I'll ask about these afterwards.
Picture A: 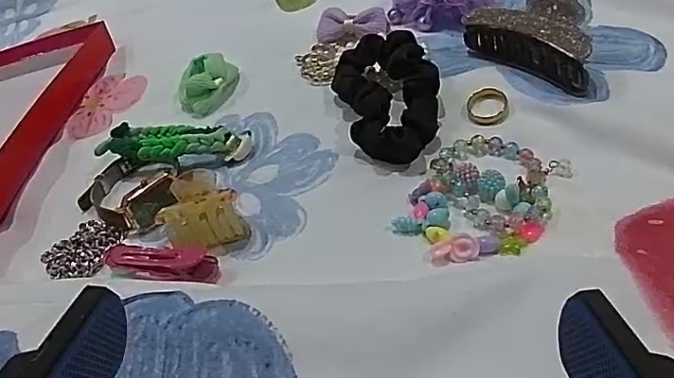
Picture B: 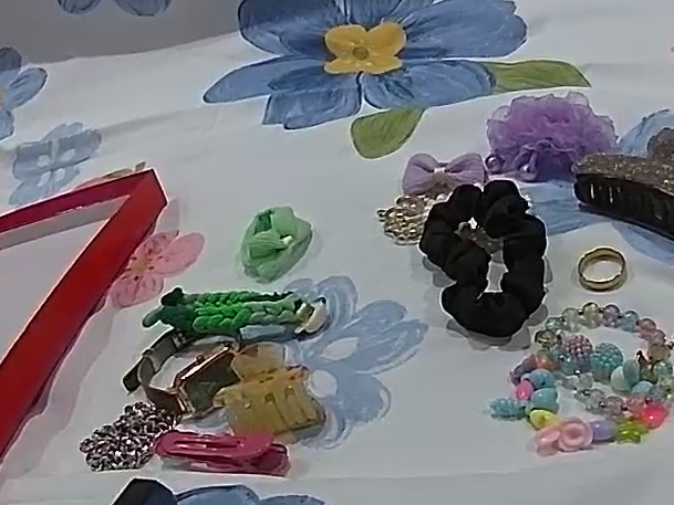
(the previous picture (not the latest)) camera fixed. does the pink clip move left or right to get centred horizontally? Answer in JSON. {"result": "right"}
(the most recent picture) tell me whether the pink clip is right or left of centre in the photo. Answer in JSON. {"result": "left"}
